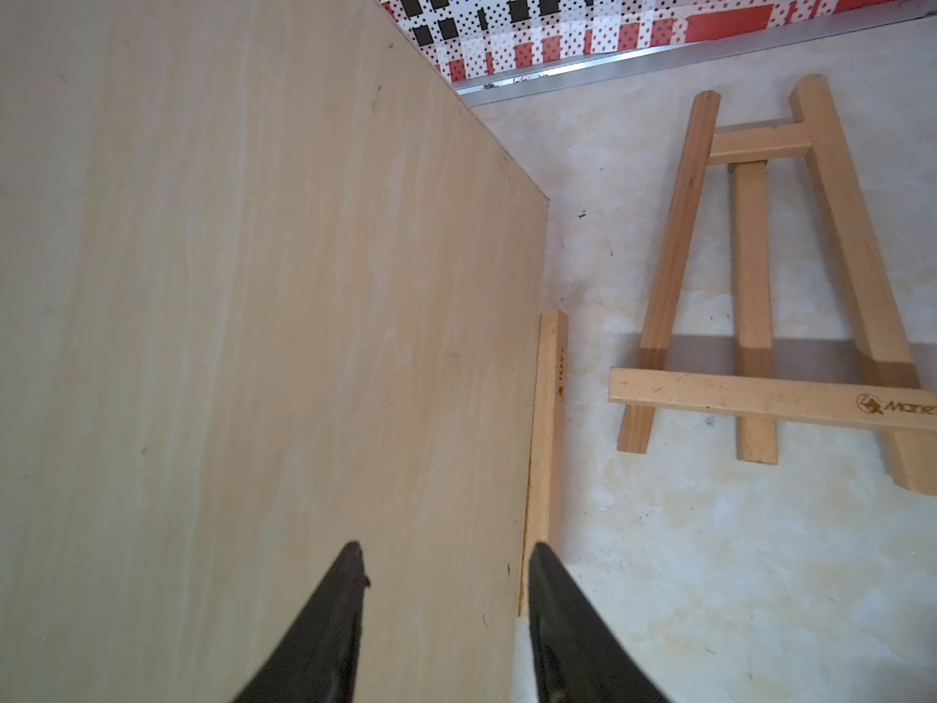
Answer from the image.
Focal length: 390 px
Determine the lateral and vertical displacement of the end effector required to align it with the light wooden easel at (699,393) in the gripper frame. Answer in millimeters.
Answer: Right 165 millimeters, then down 51 millimeters
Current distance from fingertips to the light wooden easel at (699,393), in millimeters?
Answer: Approximately 230 millimeters
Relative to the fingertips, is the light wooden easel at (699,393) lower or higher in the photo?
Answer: Higher
